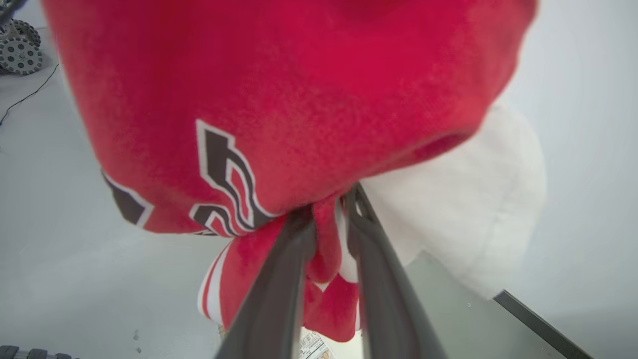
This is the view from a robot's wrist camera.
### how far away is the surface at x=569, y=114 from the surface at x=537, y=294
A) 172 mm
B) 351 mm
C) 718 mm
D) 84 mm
B

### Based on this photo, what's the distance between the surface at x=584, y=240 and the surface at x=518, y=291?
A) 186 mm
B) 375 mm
A

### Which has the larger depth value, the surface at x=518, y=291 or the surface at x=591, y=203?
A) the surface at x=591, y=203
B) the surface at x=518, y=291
B

